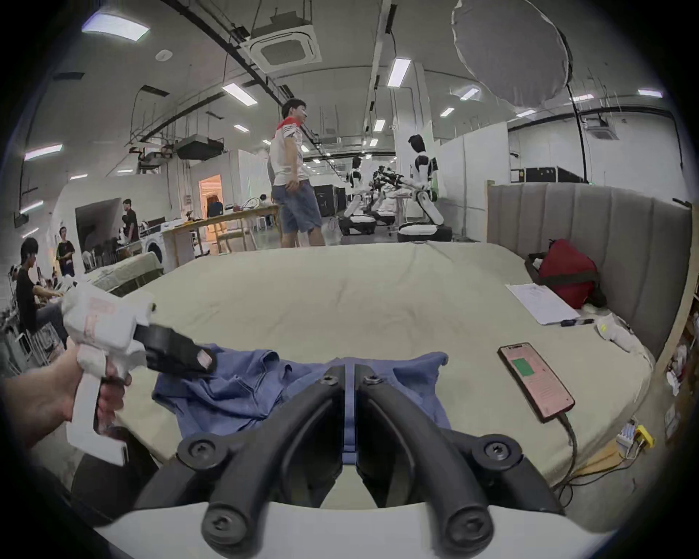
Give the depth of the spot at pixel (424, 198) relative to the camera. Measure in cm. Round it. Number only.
236
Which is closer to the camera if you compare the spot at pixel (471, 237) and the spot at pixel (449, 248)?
spot at pixel (449, 248)
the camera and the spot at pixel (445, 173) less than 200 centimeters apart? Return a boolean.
False
